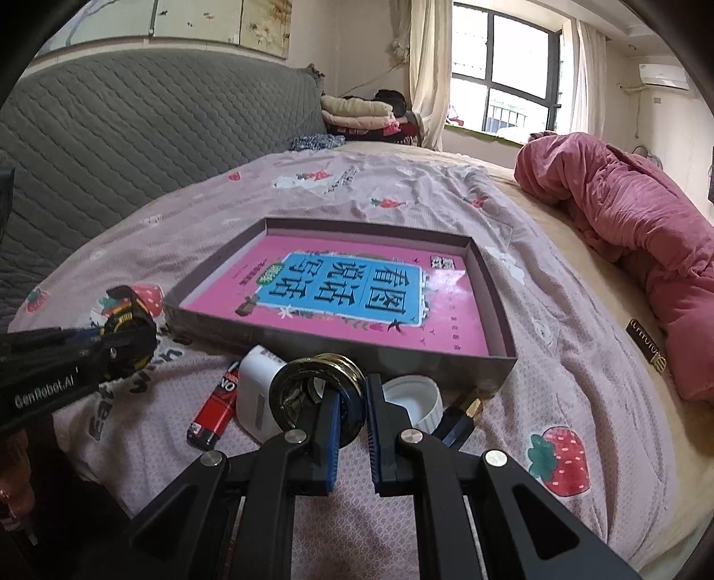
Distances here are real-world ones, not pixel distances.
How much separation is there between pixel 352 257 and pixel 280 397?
0.821 ft

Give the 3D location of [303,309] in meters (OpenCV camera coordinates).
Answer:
(-0.048, -0.003, 0.252)

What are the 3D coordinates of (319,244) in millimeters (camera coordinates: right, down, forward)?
(-48, -93, 365)

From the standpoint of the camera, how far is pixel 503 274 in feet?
1.005

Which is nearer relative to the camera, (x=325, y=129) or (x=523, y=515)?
(x=523, y=515)

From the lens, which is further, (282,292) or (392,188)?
(392,188)

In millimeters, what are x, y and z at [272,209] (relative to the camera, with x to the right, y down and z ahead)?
(-157, -198, 482)

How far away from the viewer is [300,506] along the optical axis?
0.125 metres

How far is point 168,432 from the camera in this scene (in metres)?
0.151

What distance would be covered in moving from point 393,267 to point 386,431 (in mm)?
257

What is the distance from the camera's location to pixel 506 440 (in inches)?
6.15

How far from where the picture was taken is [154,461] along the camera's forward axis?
0.132 meters

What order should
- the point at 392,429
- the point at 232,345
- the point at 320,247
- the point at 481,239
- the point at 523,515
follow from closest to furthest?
the point at 523,515, the point at 392,429, the point at 232,345, the point at 320,247, the point at 481,239

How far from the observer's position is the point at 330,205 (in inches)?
19.34

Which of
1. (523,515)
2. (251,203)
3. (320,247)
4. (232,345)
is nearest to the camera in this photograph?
(523,515)

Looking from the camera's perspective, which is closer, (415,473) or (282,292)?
(415,473)

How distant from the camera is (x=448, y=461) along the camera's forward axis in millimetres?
61

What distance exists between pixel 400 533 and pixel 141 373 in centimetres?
23.0

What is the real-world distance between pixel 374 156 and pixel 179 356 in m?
0.926

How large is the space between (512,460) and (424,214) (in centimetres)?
49.0

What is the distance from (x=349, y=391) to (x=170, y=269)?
342 millimetres

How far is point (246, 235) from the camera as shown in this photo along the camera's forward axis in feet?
1.121

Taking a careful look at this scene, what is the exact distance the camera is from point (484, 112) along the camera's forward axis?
2.436 m
